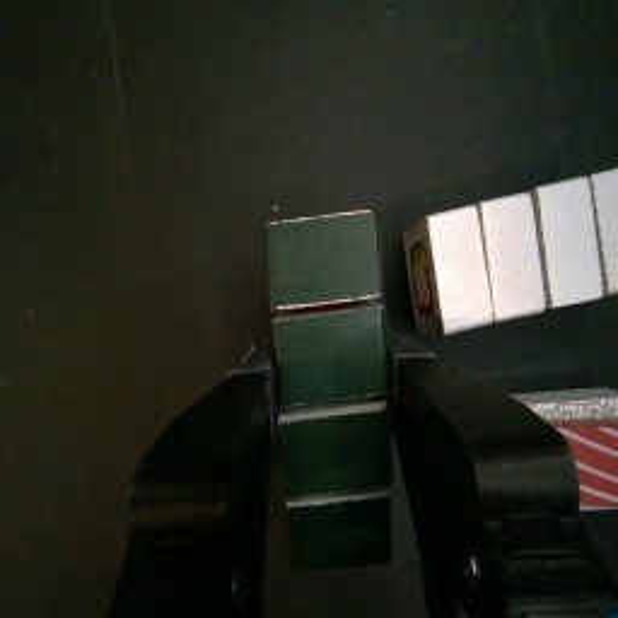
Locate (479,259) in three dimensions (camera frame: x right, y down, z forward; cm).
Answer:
(6.2, -1.4, 13.7)

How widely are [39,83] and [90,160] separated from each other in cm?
3.7

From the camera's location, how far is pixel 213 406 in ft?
0.308

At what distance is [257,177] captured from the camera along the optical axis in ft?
0.569

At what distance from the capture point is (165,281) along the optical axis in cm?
17.2

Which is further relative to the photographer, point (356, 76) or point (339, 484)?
point (356, 76)

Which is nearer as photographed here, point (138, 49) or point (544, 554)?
point (544, 554)

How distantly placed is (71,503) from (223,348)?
86 millimetres

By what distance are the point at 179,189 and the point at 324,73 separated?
0.078m

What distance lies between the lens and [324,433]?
0.116m

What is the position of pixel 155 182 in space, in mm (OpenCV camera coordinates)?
(-70, -44, 173)

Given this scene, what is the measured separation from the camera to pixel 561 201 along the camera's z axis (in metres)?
0.137

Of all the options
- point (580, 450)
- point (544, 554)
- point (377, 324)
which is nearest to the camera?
point (544, 554)

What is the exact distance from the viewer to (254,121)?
174mm

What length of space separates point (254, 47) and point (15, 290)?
13.9cm

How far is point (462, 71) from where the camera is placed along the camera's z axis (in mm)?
174

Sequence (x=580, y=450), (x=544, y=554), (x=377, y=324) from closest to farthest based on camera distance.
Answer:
(x=544, y=554) → (x=377, y=324) → (x=580, y=450)

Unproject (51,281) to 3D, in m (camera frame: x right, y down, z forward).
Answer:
(-0.118, -0.010, 0.172)

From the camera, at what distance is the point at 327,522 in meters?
0.117

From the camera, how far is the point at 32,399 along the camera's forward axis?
171 mm

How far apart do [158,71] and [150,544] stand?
16.1 centimetres

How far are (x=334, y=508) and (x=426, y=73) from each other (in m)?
0.148
